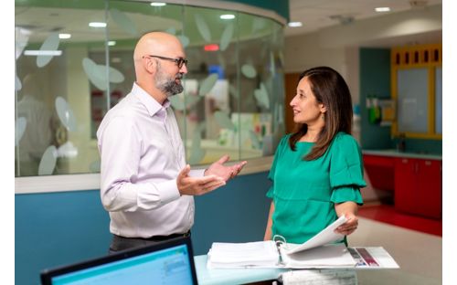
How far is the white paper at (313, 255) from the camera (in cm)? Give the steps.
Edge pixels: (281, 256), (352, 256)
Physical span ~ 25.6 cm
Apparent span = 352 - 281 = 71 px
Focal length ~ 590 px
Distance = focal length * physical span / apparent span = 590 * 25.6 / 71 = 212.7 cm
